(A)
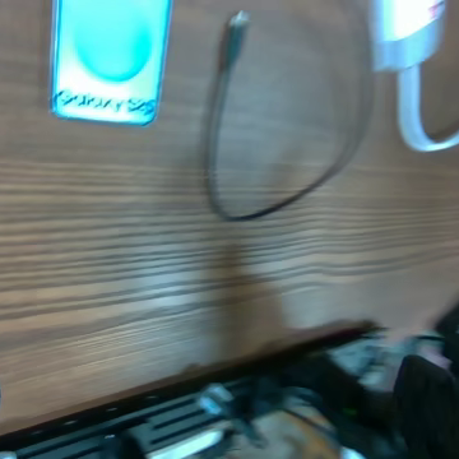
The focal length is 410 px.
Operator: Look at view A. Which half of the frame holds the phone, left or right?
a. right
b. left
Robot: b
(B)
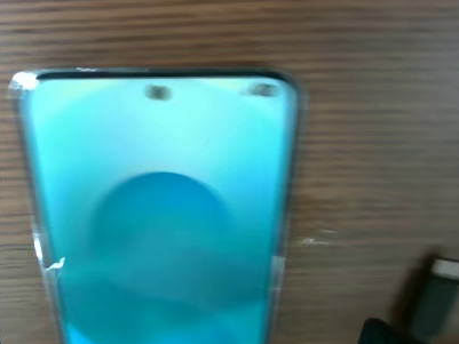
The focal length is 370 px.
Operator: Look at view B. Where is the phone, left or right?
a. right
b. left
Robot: b
